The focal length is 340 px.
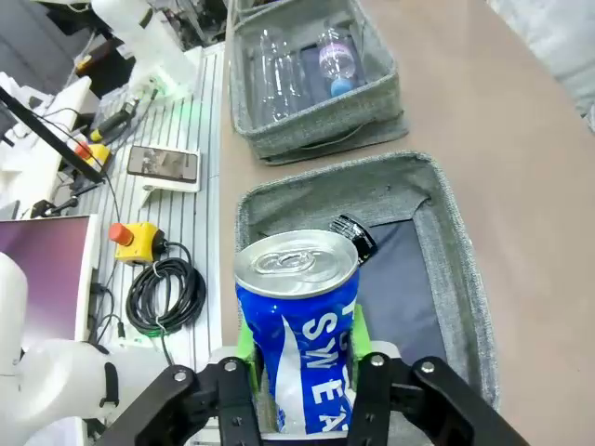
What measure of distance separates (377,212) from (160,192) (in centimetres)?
51.2

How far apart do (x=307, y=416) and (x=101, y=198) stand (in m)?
0.827

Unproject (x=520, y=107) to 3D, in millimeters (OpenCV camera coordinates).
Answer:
(341, -189, 409)

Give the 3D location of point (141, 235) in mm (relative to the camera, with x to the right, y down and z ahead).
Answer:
(-303, 10, 602)

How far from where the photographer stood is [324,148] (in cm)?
44.9

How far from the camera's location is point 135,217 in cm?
69.3

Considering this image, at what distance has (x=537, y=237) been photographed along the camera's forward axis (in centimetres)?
33.4

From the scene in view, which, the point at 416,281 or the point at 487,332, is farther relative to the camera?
the point at 416,281

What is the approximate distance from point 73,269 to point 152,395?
68.8cm

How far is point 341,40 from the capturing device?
495 millimetres

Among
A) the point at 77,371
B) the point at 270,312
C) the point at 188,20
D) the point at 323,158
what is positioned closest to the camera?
the point at 270,312

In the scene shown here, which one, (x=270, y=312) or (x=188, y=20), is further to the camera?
(x=188, y=20)

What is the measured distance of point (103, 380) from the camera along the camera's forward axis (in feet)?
1.196

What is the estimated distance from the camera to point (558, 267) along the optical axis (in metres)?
0.313

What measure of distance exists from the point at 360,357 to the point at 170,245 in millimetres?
596

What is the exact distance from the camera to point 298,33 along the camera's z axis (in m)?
0.550

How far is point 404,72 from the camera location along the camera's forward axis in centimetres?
49.2
